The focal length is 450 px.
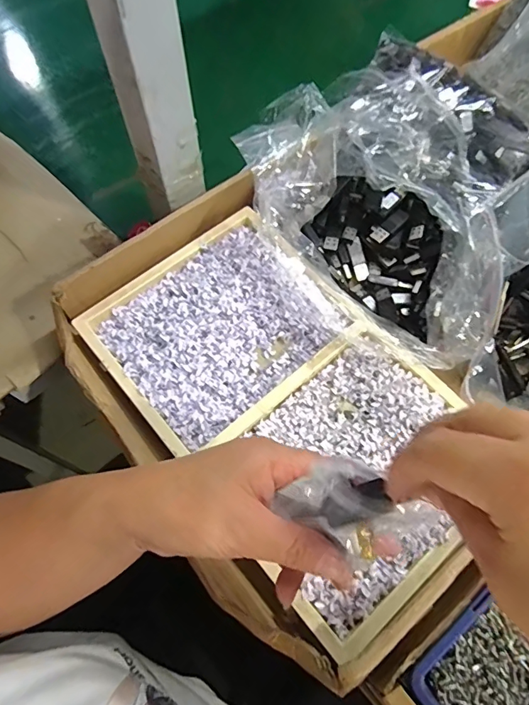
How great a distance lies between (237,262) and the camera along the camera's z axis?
40.0 centimetres

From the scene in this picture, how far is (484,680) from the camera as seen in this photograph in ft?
0.87

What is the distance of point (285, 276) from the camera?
392 millimetres

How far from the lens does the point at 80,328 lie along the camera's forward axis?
385 mm

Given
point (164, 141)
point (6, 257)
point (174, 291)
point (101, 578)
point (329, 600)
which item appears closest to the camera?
point (101, 578)

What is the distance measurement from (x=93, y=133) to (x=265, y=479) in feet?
1.62

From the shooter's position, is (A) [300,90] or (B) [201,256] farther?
(B) [201,256]

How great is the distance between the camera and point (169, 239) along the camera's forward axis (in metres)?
0.41

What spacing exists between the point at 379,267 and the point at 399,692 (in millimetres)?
331

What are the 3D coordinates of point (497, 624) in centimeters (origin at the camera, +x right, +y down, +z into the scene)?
(14.3, 16.7, 27.7)

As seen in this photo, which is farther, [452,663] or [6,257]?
[6,257]

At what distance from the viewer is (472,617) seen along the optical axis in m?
0.27

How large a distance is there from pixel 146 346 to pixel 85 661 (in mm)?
215

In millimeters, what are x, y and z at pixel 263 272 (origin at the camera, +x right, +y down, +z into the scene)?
(-1, -71, 397)

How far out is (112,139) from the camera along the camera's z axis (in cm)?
52.4

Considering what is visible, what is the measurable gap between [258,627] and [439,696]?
111mm

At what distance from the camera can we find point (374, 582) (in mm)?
297

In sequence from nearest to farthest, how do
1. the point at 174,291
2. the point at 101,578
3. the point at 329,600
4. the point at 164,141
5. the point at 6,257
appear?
1. the point at 101,578
2. the point at 329,600
3. the point at 164,141
4. the point at 174,291
5. the point at 6,257

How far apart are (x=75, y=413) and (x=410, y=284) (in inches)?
17.30

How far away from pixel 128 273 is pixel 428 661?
14.07 inches

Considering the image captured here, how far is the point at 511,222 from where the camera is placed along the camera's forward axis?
12.78 inches

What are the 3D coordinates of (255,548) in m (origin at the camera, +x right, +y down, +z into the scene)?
(-0.004, 0.092, 0.212)

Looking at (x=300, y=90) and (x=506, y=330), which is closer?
(x=300, y=90)
